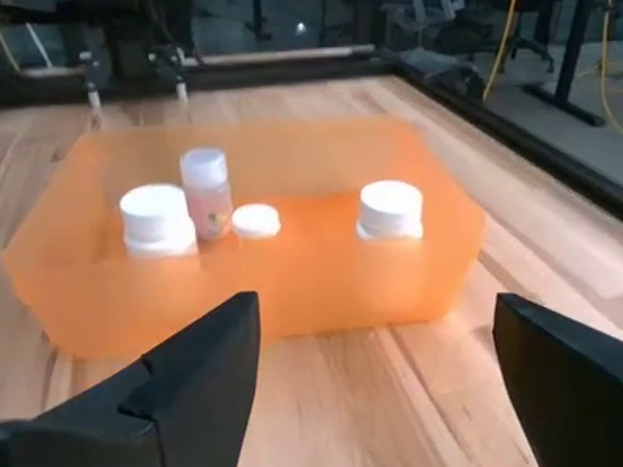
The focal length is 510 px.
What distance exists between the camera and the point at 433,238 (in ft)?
0.874

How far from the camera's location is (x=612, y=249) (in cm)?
37.0

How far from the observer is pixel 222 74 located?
72.4cm

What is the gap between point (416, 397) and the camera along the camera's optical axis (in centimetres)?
26.3

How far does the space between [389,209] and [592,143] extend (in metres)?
2.894

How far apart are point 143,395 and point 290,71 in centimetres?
71.9

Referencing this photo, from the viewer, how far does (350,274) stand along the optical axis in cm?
27.3

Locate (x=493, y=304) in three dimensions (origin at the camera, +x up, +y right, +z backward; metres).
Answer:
(-0.045, 0.117, -0.322)

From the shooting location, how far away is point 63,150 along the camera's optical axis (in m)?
0.533

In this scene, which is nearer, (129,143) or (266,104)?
(129,143)

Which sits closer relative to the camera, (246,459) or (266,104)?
(246,459)

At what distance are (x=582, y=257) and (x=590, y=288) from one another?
0.122ft

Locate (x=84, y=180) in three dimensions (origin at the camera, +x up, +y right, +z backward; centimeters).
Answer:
(3.8, -16.2, -37.2)

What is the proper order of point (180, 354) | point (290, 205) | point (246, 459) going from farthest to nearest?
point (290, 205)
point (246, 459)
point (180, 354)

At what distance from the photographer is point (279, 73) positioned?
737mm

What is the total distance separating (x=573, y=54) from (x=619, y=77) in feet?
2.941

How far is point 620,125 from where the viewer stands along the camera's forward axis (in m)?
2.908

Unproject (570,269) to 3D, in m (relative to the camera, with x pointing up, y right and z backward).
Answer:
(-0.026, 0.183, -0.350)

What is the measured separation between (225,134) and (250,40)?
3.247 meters

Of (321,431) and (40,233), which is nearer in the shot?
(321,431)

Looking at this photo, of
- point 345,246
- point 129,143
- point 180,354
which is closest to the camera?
point 180,354

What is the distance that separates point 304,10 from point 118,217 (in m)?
3.231

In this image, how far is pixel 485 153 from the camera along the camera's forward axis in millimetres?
518
